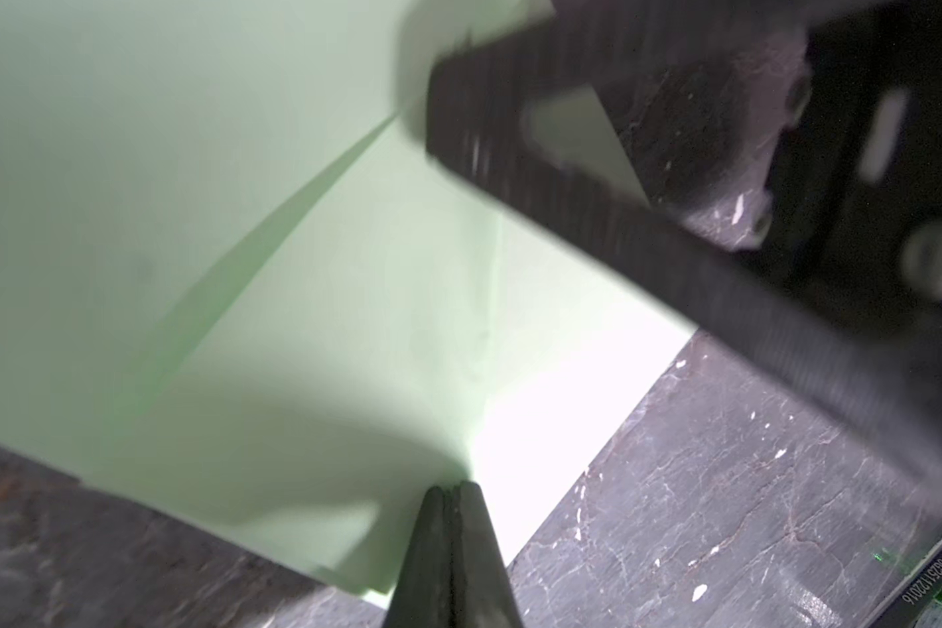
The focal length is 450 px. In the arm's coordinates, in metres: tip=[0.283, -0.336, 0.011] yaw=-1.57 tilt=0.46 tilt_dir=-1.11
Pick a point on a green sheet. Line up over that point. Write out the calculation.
Green sheet: at (296, 369)
Where the gripper would land: (442, 507)
Gap right in the picture ≈ -0.027 m
Gap up in the picture ≈ 0.038 m
Picture right, in the arm's axes = (cos(yaw), sin(yaw)) = (cos(-1.57), sin(-1.57)) = (0.001, -1.000)
Picture up, in the arm's axes = (-sin(yaw), cos(yaw)) = (1.000, 0.001)
Move = gap right · picture right + gap up · picture up = -0.027 · (0.001, -1.000) + 0.038 · (1.000, 0.001) = (0.038, 0.027) m
Target = tip + move = (0.283, -0.336) + (0.038, 0.027) = (0.321, -0.309) m
Length of the move = √(0.038² + 0.027²) = 0.047 m
Lined up to begin with (within 0.02 m)? 0.047 ≥ 0.02, so no
